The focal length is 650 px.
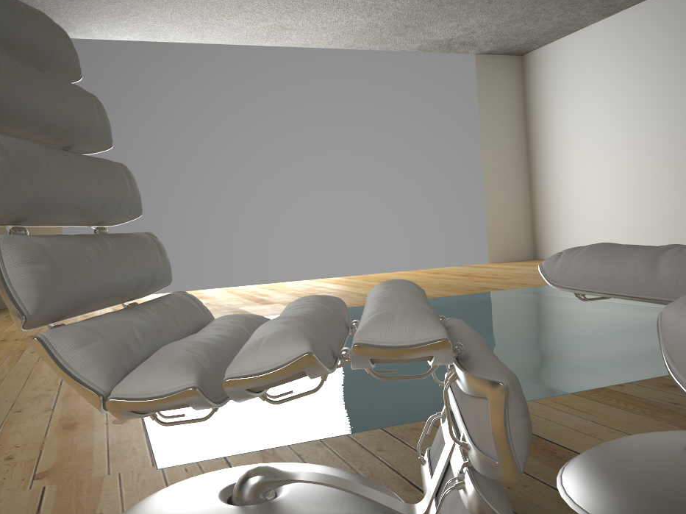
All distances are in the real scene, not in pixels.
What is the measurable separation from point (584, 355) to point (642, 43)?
4863 mm

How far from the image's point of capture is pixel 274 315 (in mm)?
4052

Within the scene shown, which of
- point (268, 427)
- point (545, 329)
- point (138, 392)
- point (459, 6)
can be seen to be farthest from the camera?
point (459, 6)

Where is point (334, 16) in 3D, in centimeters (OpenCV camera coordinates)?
(-7, -219, 586)

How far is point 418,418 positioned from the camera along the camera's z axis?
170 centimetres

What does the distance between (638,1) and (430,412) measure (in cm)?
571

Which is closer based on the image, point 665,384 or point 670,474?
point 670,474

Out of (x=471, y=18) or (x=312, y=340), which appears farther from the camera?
(x=471, y=18)

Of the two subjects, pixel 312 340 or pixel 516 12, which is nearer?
pixel 312 340

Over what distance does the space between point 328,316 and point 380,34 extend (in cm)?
591

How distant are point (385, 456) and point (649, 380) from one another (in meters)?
0.94

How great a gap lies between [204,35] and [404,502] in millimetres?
5830

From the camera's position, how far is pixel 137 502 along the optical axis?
127 cm

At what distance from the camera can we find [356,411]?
1.80m

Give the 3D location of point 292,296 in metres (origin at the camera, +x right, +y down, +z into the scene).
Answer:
(-0.40, 0.31, 5.16)

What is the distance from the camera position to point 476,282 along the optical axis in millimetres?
5382

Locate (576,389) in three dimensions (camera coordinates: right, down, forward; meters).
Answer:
(0.66, 0.38, 1.87)

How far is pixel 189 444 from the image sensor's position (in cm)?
160

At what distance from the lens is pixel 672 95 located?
583 centimetres

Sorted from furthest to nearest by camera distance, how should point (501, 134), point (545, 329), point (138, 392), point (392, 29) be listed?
point (501, 134), point (392, 29), point (545, 329), point (138, 392)

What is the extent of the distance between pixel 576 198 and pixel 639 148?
993 mm

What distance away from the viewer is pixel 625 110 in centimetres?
635

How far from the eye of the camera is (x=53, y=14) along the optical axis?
17.5 feet
